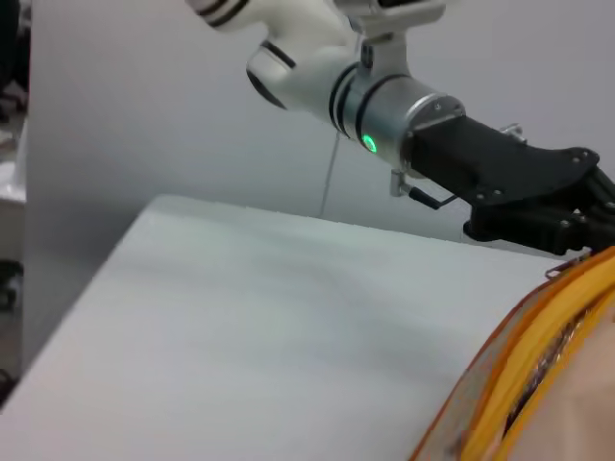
Which is further into the scene, the spot at [403, 417] or the spot at [348, 297]? The spot at [348, 297]
closest to cam between the spot at [121, 389] and the spot at [99, 50]? The spot at [121, 389]
quick q: the spot at [358, 310] under 40 centimetres from the cam? No
Camera-to-spot at [236, 169] range? Report lengths in centimeters. Say it as you would aloud. Eighty centimetres
